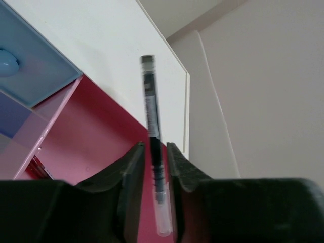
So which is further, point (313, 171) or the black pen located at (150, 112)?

point (313, 171)

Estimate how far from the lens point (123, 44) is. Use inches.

7.7 in

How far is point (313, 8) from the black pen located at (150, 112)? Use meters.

0.531 m

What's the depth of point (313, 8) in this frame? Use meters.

0.449 m

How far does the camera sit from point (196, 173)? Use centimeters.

8.5 cm

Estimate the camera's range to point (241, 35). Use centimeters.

53.5 cm

